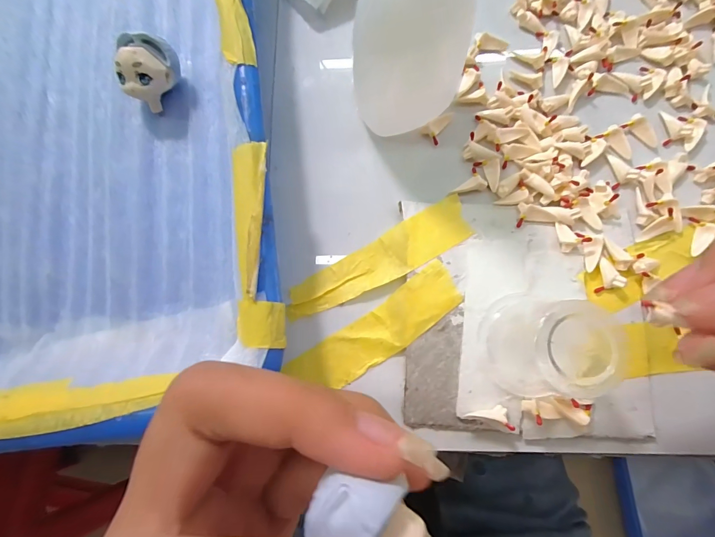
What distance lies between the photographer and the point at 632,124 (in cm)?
15.0

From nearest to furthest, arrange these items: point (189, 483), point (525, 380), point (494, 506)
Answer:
point (189, 483)
point (525, 380)
point (494, 506)

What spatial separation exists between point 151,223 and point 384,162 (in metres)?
0.106

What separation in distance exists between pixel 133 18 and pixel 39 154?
0.079 meters

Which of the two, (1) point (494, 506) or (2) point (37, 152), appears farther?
(1) point (494, 506)

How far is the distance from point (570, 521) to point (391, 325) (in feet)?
0.931

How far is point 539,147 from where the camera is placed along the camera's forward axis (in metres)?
0.148

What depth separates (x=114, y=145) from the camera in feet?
0.511

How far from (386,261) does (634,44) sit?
0.153 m

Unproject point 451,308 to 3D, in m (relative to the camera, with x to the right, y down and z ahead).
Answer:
(0.037, 0.016, 0.136)

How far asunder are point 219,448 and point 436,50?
136mm

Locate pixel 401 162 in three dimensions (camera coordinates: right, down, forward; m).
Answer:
(0.020, -0.048, 0.154)

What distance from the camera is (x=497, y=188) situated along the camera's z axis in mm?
145

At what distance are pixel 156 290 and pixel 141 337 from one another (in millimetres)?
20

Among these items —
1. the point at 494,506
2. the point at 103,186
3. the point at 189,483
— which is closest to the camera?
the point at 189,483

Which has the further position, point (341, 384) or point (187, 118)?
point (187, 118)

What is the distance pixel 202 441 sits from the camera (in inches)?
2.90

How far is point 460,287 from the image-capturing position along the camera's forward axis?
13.8 centimetres

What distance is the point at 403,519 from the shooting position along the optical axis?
2.70 inches

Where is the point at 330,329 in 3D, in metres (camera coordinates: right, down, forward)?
(-0.011, 0.025, 0.142)

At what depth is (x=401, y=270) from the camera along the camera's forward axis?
140 mm

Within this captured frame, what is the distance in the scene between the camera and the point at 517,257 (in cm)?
13.7
